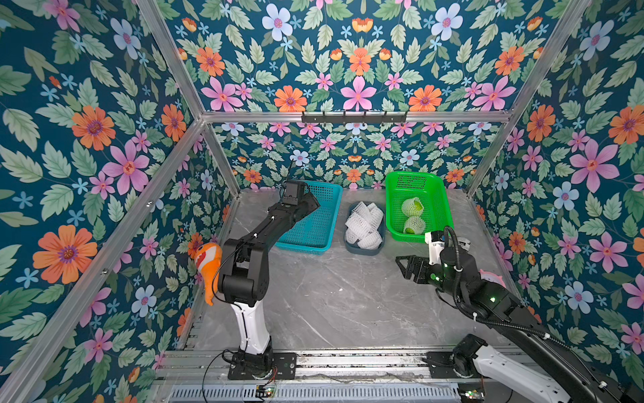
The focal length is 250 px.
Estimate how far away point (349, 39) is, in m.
0.762
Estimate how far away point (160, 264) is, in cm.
77.6
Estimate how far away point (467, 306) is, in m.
0.519
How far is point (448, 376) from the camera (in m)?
0.731
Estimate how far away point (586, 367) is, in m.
0.422
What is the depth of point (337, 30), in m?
0.740
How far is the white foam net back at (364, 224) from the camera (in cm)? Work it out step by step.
True size ≈ 19.9 cm
Edges: (363, 246), (364, 201)
Size in pixels = sqrt((364 - 363)^2 + (246 - 201)^2) = 45 px
Distance from the camera = focal length * true size / size in pixels = 250 * 19.9 / 45 = 110.6 cm
